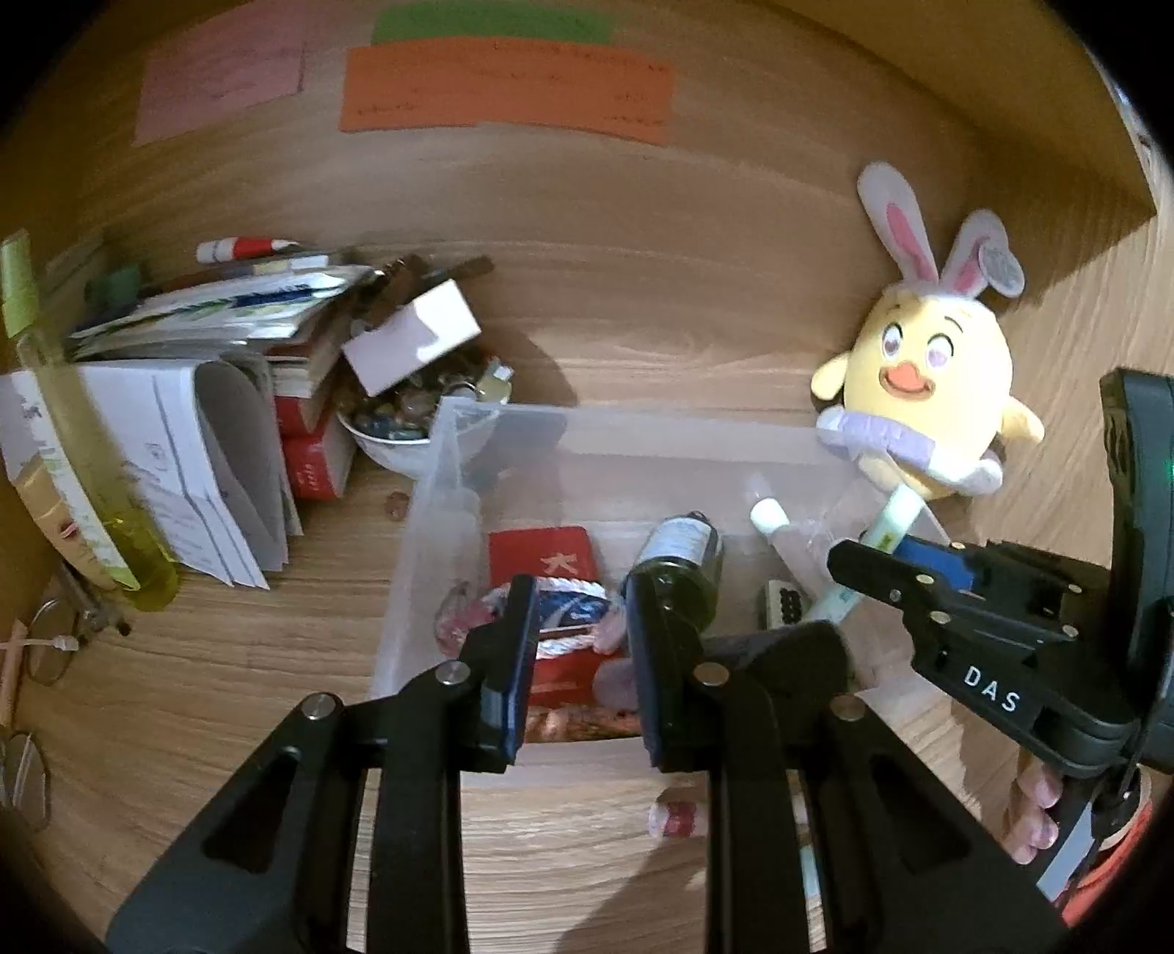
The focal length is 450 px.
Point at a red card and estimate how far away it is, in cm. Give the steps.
Pixel: (544, 551)
Opposite edges: (488, 558), (591, 553)
Span in the image = √((591 − 488)² + (558 − 553)²) = 103 px
Actual span ≈ 5.4 cm
Depth = focal length × actual span / span in the image = 450 × 5.4 / 103 = 23.6 cm
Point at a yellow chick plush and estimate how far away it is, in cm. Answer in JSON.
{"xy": [923, 379], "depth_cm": 25.5}
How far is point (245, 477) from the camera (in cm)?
16.7
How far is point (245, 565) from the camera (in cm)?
17.7
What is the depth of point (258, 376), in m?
0.168
